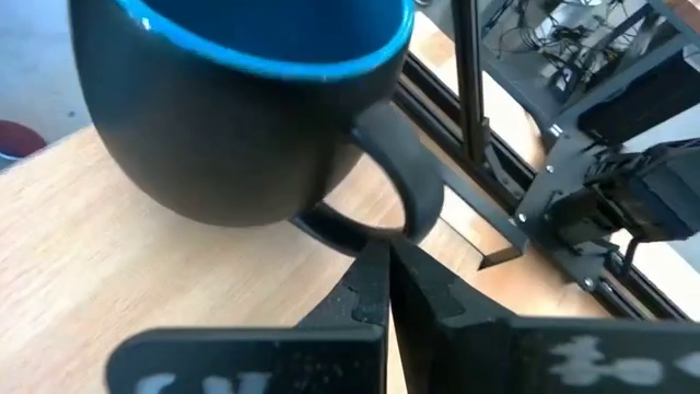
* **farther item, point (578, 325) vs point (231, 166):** Point (231, 166).
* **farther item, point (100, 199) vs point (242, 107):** Point (100, 199).
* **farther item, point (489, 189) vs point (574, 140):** Point (574, 140).
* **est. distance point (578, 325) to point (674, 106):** 2.24 metres.
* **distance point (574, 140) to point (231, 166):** 0.56 metres.
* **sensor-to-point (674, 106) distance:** 1.63 metres.
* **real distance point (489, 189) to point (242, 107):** 0.40 metres.
